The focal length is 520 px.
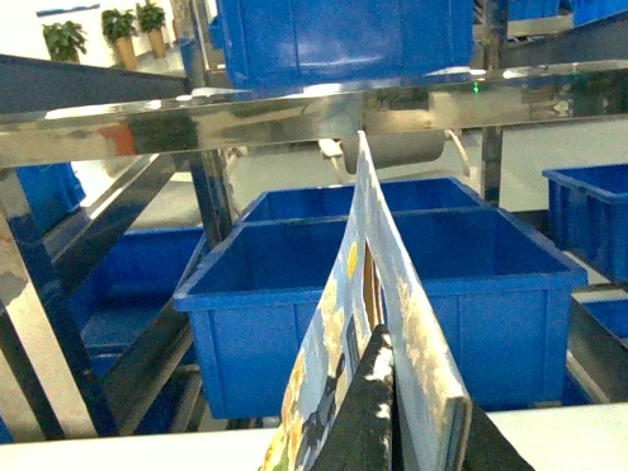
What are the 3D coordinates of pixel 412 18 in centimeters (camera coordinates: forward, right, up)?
(64.0, 12.6, 27.5)

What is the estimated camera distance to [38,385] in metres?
0.59

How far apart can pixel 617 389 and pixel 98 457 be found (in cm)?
61.8

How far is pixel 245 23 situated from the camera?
26.06 inches

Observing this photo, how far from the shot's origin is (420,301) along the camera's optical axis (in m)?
0.09

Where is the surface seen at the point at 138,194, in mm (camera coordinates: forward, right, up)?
(887, -293, 68)

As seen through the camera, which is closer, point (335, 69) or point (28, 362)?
point (28, 362)

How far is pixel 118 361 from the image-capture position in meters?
0.72

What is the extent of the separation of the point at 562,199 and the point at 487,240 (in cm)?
31.5

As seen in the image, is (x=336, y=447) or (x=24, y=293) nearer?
(x=336, y=447)

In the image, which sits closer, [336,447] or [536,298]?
[336,447]

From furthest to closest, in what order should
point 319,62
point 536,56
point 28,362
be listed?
1. point 536,56
2. point 319,62
3. point 28,362

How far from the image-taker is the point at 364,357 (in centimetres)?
8.6

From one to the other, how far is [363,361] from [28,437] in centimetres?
64.6

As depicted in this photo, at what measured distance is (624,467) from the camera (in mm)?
462

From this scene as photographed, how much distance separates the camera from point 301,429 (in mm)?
177

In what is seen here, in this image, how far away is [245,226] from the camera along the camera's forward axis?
90.8cm

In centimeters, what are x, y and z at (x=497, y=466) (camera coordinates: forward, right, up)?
(6.4, 2.4, -3.0)

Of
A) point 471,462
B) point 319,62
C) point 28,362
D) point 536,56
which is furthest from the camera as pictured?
point 536,56

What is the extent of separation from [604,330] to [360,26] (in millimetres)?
507

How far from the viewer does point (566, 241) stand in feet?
3.49

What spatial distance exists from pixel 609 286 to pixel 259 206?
0.73 metres

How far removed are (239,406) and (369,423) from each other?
605 mm
